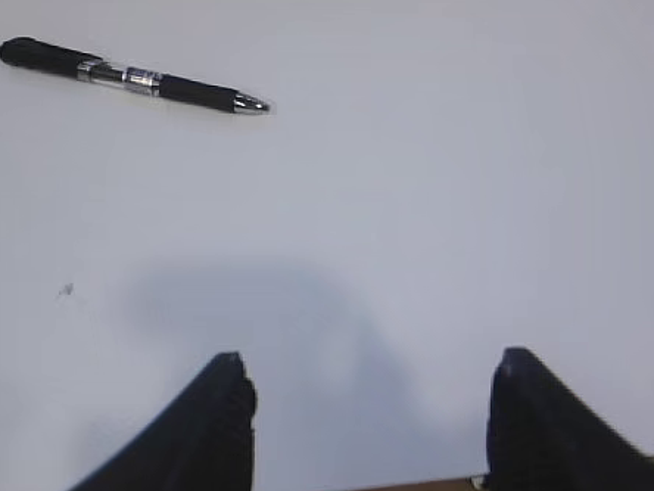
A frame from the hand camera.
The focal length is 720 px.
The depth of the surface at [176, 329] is 32.7 centimeters.
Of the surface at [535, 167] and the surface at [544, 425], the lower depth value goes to the surface at [544, 425].
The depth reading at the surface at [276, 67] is 37.0 centimeters.
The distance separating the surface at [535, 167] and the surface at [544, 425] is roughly 26.8 centimeters.
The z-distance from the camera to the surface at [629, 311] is 31.6 centimeters.
